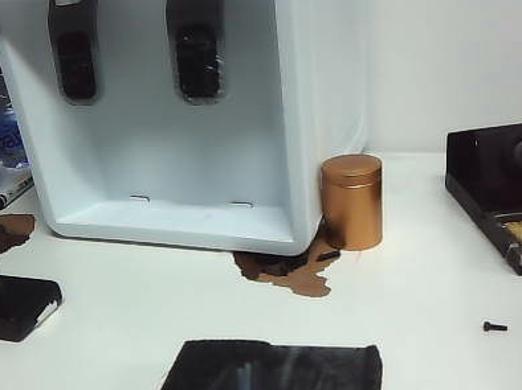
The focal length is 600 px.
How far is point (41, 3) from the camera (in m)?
0.473
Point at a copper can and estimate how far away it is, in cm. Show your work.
Pixel: (350, 188)
Endpoints: (351, 155), (351, 249)
Size in the image = 249 - 155 = 94 px
True size ≈ 7.4 cm
Distance from the camera = focal length × true size / size in the image = 600 × 7.4 / 94 = 47.2 cm
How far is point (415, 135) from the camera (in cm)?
66.8
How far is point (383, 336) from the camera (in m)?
0.375
